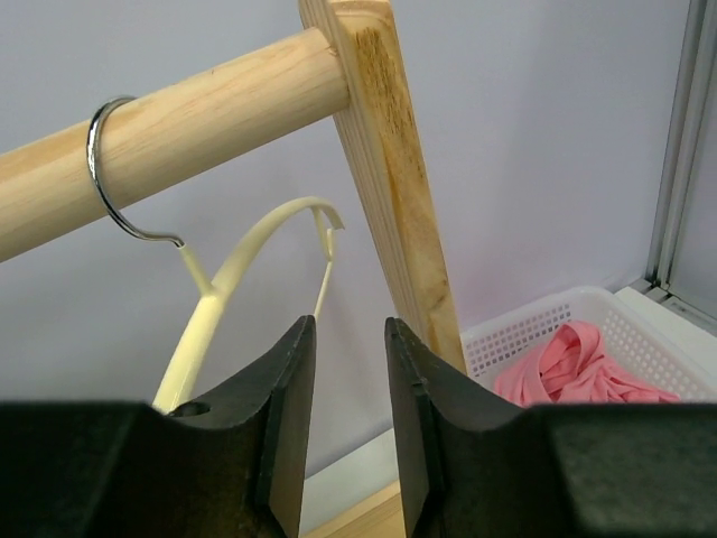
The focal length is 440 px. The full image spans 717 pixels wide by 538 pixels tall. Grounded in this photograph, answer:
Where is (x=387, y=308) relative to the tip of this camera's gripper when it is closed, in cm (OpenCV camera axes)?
(3.5, 2.5, 39.4)

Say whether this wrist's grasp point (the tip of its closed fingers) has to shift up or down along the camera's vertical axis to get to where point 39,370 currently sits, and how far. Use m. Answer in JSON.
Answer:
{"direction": "down", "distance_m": 0.071}

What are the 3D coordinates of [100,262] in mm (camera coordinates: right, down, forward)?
(-226, -9, 376)

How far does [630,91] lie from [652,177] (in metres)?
0.163

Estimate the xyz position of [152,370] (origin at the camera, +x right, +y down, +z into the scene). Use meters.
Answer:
(-0.214, 0.101, 0.449)

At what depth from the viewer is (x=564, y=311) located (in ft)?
2.078

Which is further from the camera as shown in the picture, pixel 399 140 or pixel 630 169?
pixel 630 169

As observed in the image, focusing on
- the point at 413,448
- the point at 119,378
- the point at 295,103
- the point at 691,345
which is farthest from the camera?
the point at 691,345

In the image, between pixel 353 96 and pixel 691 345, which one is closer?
pixel 353 96

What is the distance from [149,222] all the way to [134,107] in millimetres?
271

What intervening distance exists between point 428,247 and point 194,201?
27.2 centimetres

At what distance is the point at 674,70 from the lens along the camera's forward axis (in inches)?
21.63

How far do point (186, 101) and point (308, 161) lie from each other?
283mm

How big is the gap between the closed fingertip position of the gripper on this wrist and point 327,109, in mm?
76

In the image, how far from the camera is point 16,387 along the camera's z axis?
0.399 metres

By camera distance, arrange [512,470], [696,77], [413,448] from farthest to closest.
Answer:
[696,77] → [413,448] → [512,470]

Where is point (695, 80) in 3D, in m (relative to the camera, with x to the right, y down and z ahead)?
(0.422, -0.243, 0.545)

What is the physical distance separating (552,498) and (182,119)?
13.7 cm

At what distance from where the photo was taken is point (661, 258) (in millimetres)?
724

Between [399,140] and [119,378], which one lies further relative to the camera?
[119,378]

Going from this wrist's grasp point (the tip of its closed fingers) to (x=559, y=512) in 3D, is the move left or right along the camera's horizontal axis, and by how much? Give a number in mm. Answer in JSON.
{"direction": "right", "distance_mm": 17}

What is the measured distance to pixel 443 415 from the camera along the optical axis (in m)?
0.069

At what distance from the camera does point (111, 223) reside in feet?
1.195

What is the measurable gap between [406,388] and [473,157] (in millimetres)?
440

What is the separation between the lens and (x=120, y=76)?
320 mm

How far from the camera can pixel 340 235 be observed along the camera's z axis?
463mm

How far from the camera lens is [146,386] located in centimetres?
45.5
